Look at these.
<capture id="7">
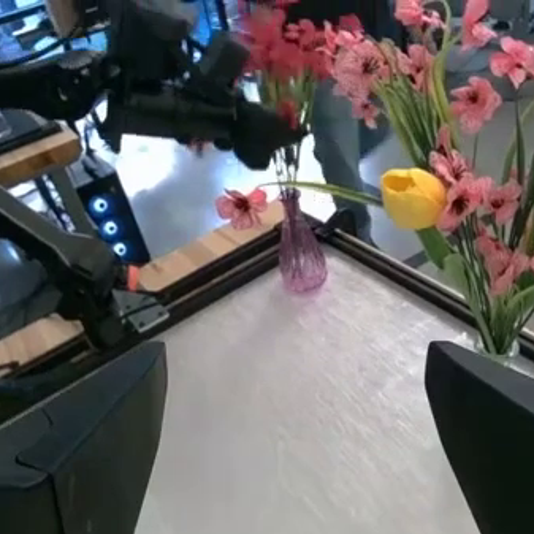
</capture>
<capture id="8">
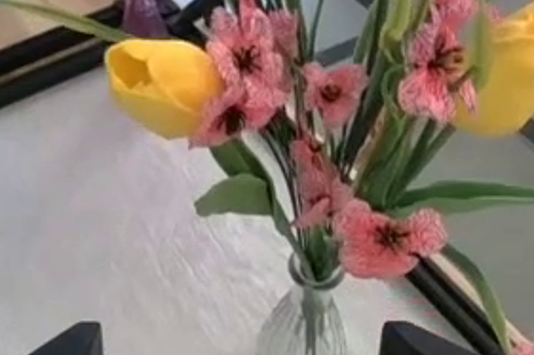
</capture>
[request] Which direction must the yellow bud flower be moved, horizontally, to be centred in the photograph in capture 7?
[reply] left
